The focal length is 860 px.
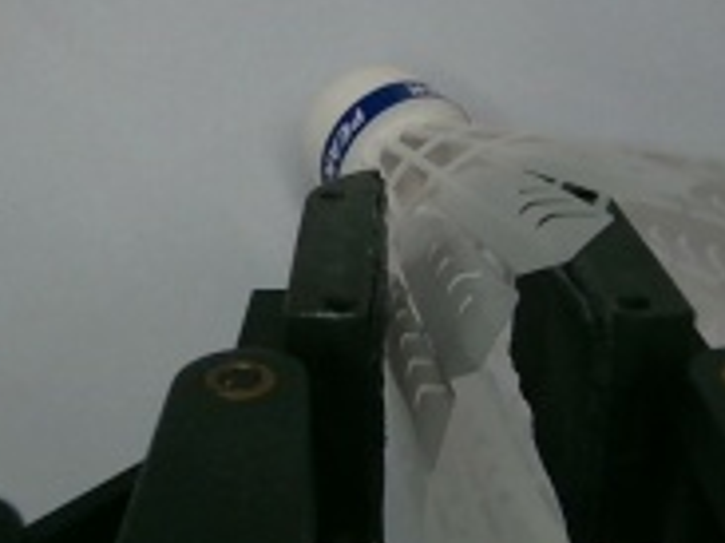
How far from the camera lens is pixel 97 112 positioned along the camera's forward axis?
0.163m

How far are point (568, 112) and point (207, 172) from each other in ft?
0.226

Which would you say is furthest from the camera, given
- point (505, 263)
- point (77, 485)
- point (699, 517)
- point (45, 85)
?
point (45, 85)

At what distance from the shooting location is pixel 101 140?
0.161 metres

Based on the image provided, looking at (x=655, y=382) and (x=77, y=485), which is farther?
(x=77, y=485)

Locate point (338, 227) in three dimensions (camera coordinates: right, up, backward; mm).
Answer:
(-3, 5, -93)

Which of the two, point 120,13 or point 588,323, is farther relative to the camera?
point 120,13

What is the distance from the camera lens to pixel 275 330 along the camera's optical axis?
85 millimetres

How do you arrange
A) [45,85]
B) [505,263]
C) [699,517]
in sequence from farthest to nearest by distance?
[45,85] → [505,263] → [699,517]

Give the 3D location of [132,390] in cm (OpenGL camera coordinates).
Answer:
(-3.9, -2.0, -14.9)

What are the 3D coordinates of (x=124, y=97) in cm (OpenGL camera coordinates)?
(-4.5, 3.4, -16.3)

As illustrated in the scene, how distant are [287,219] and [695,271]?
72mm

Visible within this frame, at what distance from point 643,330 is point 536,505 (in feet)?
0.159

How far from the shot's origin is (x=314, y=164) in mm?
159

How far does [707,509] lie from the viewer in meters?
0.070

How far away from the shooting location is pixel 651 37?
0.166m

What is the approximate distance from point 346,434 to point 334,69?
101 millimetres

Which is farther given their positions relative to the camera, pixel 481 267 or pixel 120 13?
pixel 120 13

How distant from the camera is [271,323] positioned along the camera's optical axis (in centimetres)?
8.6

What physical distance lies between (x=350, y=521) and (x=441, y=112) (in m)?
0.078

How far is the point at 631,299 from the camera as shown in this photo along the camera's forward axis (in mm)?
78

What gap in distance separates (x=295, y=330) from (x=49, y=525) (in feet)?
0.081

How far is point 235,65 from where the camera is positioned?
165 millimetres
